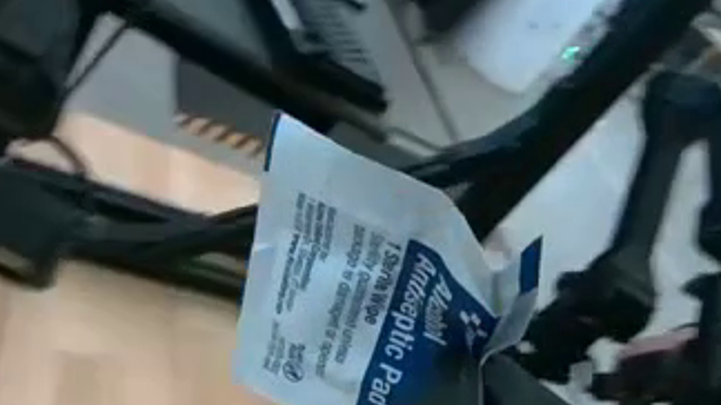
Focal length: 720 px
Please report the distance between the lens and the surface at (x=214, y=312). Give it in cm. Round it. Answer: Roughly 58 centimetres
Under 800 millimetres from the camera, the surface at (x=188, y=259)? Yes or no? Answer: Yes
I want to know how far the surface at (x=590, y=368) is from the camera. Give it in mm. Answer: Roughly 815 millimetres
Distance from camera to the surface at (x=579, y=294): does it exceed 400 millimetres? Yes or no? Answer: Yes
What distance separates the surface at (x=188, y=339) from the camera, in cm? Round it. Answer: Roughly 54 centimetres
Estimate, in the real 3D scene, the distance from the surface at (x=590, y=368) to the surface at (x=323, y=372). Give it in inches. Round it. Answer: Roughly 31 inches
